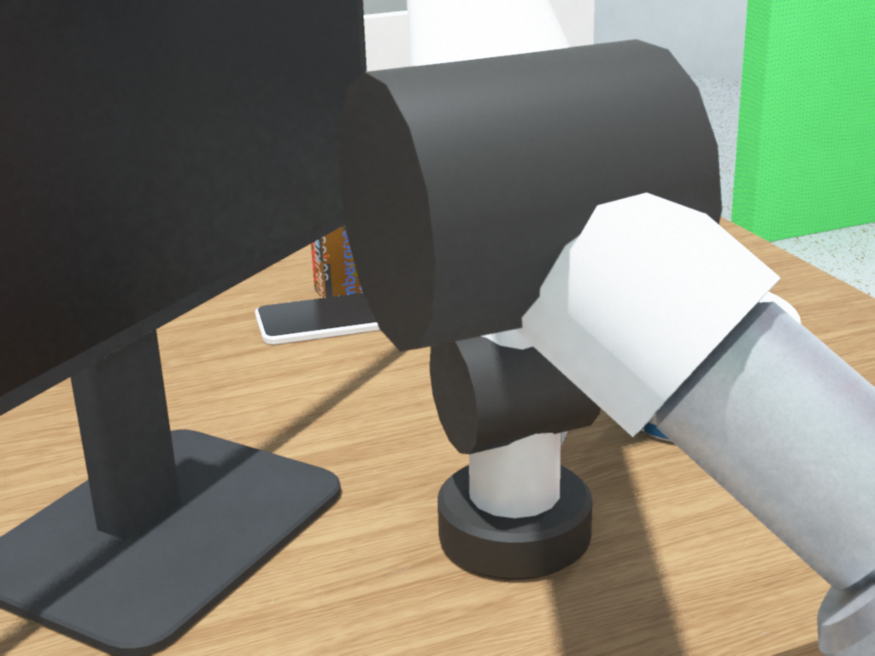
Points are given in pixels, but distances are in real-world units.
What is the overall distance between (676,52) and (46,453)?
4.189 meters

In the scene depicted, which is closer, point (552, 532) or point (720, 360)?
point (720, 360)

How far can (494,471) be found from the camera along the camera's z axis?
757 mm

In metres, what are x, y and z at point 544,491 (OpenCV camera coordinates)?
(0.068, 0.103, 0.767)

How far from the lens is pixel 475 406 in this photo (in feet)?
2.337

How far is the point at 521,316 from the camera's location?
328mm

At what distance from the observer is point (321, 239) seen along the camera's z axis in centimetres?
114.6

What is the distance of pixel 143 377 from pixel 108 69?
0.665 feet

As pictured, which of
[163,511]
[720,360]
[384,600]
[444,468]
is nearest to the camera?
[720,360]

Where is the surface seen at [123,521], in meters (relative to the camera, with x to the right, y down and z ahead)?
(-0.206, 0.127, 0.797)

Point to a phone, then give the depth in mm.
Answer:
(315, 319), 1121 mm

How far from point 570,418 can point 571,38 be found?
3.091ft

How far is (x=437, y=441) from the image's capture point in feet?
3.042

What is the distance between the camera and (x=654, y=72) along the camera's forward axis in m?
0.330

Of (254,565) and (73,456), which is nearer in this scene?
(254,565)

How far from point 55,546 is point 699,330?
602 mm

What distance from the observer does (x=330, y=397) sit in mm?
997

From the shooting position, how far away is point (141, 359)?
30.82 inches
